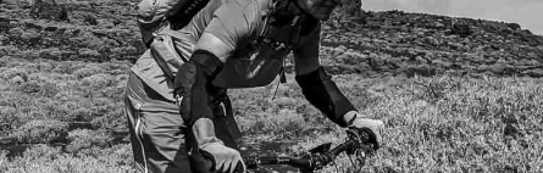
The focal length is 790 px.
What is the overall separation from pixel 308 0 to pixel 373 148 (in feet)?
2.29

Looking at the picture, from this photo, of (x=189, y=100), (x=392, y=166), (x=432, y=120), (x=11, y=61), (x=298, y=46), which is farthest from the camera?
(x=11, y=61)

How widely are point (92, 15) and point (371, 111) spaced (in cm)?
4011

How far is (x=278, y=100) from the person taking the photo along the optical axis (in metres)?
21.5

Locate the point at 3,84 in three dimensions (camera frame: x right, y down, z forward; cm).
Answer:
(-817, -3, 2317)

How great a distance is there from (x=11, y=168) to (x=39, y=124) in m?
6.99

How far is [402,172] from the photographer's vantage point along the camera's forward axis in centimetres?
542

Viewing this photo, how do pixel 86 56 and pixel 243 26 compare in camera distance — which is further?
pixel 86 56

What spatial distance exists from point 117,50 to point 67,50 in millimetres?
2380

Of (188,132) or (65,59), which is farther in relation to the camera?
(65,59)

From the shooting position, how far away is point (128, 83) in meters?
3.74

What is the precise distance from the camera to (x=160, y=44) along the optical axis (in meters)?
3.50

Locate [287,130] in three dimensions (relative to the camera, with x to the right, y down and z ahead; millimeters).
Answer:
(290, 912, 16604)

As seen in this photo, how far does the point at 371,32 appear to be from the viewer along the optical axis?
4743 cm

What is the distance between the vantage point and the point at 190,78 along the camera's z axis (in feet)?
10.0

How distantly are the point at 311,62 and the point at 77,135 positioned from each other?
1245 cm

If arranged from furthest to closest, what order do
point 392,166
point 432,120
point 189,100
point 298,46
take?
1. point 432,120
2. point 392,166
3. point 298,46
4. point 189,100

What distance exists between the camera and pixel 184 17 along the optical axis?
141 inches

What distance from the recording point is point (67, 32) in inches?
1498

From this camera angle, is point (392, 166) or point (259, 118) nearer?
point (392, 166)

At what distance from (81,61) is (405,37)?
21497 mm

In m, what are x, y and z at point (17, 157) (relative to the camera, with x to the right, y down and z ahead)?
(-4.19, 1.20, 12.63)

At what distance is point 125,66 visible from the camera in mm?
29389
